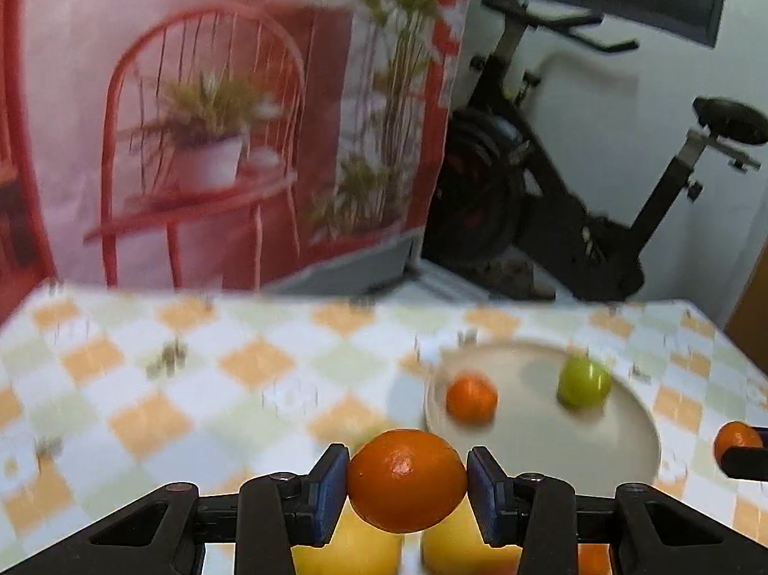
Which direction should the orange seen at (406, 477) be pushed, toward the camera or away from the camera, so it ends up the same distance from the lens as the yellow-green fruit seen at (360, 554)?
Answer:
Away from the camera
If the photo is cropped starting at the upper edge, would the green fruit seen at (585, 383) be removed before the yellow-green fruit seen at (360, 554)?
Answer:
Yes
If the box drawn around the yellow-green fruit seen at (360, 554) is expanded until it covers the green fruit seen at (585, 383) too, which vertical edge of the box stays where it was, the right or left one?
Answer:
Left
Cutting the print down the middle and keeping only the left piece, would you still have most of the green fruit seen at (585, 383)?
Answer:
No
